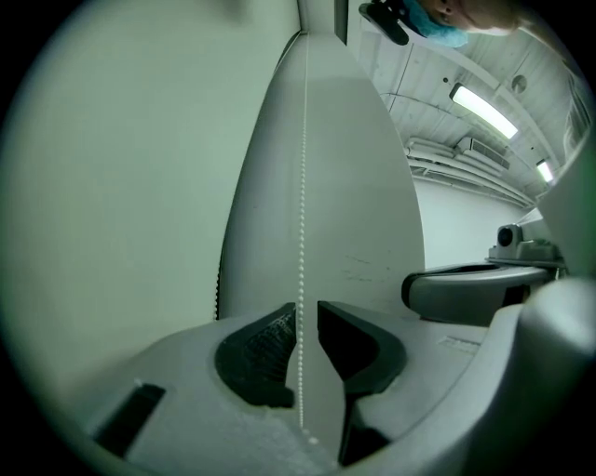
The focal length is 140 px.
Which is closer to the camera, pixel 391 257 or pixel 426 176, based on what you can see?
pixel 391 257

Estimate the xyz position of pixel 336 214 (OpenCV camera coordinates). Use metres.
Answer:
(0.041, -0.026, 0.154)

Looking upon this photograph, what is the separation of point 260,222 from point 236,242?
3.8 cm

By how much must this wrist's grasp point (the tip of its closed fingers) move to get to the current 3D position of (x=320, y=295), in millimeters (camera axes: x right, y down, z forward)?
(13, 9, 32)

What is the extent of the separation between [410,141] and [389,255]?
6.688 feet

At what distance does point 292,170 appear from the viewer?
0.172 metres

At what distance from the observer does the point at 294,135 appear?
7.25 inches

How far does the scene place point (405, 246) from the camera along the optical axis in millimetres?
137

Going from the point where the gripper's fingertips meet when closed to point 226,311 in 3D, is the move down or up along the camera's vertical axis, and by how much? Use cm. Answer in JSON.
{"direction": "down", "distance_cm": 3.8}

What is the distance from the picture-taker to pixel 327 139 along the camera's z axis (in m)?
0.175

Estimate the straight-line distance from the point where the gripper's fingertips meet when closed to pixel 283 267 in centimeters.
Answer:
5.4

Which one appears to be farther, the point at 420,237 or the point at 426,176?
the point at 426,176

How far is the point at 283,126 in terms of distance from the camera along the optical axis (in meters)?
0.191

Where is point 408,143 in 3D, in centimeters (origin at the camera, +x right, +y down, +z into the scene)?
(131.4, -114.3, 127.3)

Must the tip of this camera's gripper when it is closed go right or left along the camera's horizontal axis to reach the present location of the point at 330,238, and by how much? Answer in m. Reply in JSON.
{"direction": "right", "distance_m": 0.024}

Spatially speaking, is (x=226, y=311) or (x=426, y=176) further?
(x=426, y=176)

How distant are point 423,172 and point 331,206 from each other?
7.631 ft

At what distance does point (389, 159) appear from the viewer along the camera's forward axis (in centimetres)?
15.8

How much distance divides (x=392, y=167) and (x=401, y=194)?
0.133 feet

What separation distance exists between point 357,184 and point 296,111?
177 mm

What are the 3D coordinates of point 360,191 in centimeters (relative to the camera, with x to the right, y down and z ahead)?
(7.2, -5.5, 15.5)

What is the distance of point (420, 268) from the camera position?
13.1 centimetres

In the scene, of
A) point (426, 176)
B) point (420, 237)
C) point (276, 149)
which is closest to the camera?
point (420, 237)

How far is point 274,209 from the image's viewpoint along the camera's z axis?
0.165 metres

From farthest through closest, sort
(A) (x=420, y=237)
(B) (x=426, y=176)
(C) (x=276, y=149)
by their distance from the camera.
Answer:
(B) (x=426, y=176) > (C) (x=276, y=149) > (A) (x=420, y=237)

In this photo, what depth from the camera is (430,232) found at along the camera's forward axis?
4.867 ft

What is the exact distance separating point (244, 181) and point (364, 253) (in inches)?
6.95
